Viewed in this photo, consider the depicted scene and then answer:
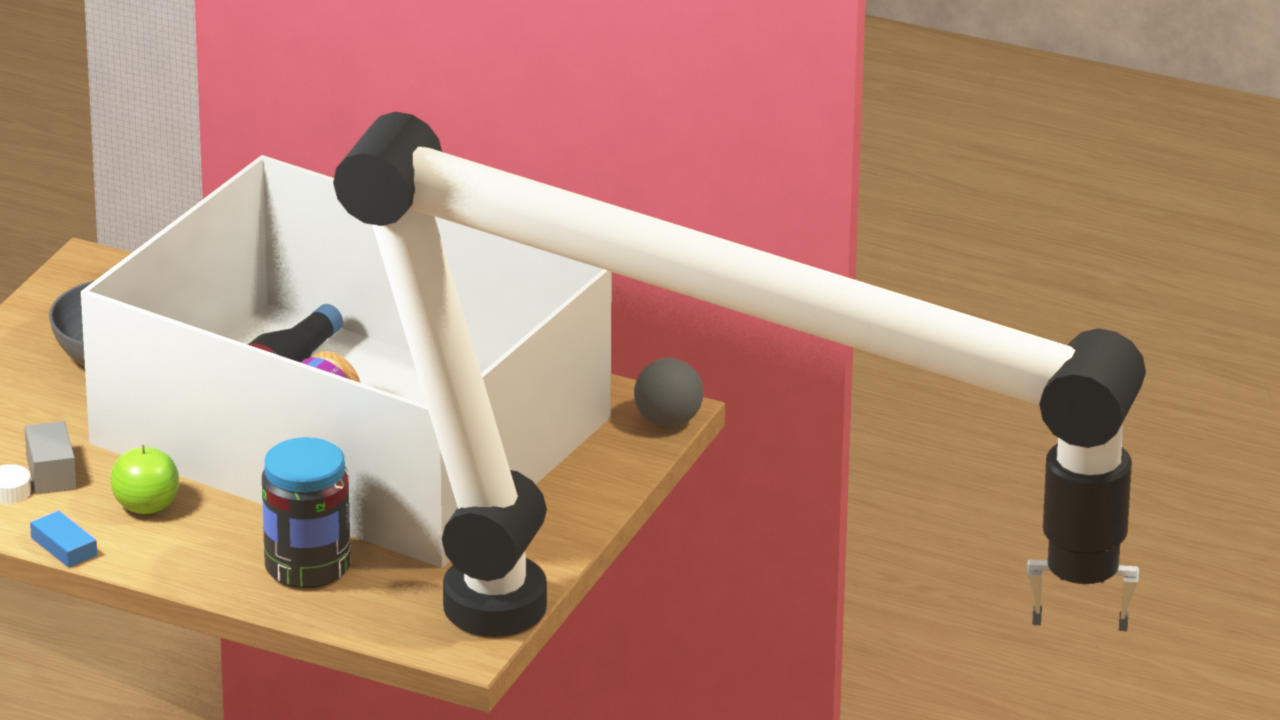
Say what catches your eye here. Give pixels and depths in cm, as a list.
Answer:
- jar (306, 512): 485.7 cm

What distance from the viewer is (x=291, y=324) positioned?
5289 mm

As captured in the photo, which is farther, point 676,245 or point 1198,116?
point 1198,116

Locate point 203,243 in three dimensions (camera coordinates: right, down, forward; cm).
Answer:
(-42.3, -11.3, 518.0)

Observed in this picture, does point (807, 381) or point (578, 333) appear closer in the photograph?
point (578, 333)

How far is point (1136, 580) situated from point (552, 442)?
68.3 cm

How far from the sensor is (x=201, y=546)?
16.289 feet

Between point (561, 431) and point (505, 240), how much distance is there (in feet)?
0.638

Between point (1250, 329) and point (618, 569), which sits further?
point (1250, 329)

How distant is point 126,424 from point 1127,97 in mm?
2584

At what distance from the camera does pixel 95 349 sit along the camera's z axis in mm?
5046

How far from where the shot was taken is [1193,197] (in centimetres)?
711.7

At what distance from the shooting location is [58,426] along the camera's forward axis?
5067 millimetres

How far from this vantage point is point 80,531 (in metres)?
4.950

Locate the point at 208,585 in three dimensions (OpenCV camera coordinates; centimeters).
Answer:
(-39.6, 20.7, 491.2)

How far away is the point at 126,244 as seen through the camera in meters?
6.567

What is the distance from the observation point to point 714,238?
4601mm

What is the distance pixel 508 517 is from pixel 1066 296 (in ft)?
7.295
